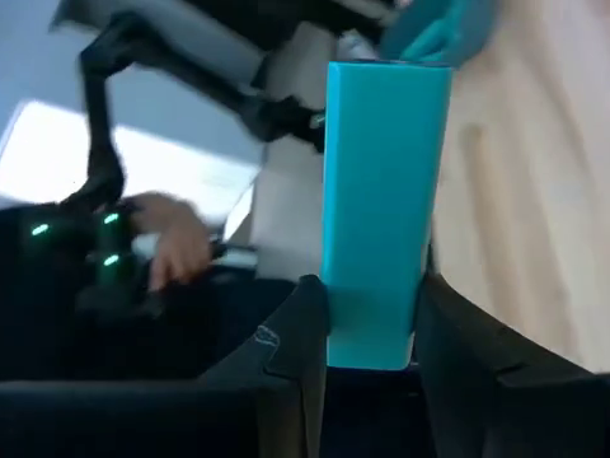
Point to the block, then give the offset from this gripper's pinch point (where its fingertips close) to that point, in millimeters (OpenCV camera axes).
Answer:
(380, 202), offset (-2, -24, -19)

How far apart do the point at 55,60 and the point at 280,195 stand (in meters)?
2.32

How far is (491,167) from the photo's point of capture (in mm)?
418

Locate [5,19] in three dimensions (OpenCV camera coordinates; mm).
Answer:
(-2535, -1778, 3676)

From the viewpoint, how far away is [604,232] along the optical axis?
299 millimetres

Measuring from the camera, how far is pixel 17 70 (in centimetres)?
370.2

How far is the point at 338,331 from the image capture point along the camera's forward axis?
10.2 cm

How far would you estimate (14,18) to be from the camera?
370.2 cm

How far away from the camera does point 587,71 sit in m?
0.34

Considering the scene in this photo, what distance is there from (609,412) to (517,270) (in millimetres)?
364

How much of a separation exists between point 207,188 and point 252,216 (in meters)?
0.55

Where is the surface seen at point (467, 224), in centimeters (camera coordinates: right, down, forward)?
(17.5, -0.5, 43.3)

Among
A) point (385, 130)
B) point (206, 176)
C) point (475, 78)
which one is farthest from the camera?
point (206, 176)

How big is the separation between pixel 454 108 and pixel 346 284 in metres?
0.46

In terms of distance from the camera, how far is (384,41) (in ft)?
1.87

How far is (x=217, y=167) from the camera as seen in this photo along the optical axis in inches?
169.73

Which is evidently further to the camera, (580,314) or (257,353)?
(580,314)

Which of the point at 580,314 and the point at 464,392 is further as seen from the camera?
the point at 580,314
